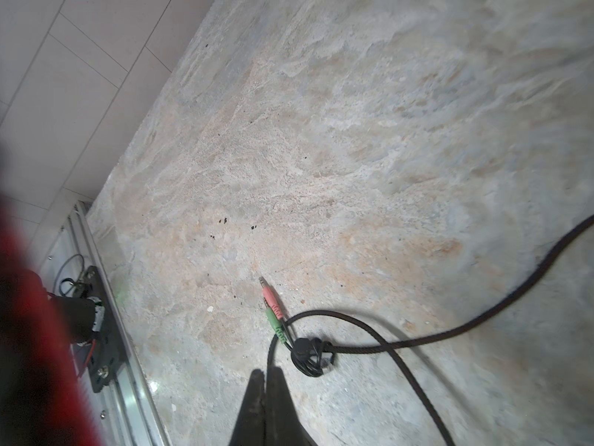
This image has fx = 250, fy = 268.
Find the real distance, not the image one, between the spot at (331,315) and the spot at (477,380). Measure in inches.
Approx. 4.0in
Is the spot at (201,253) in excess of 21in from the lens? Answer yes or no.
No
What's nearer the camera in this picture, the spot at (146,209) or the spot at (331,315)?
The spot at (331,315)
Would you say the spot at (78,364) or the spot at (447,63) is farther from the camera?
The spot at (78,364)
Is the camera more than 3in away from the spot at (477,380)? Answer yes or no.
Yes
The spot at (146,209) from the spot at (78,364), distance, in inches?
Approx. 9.9in
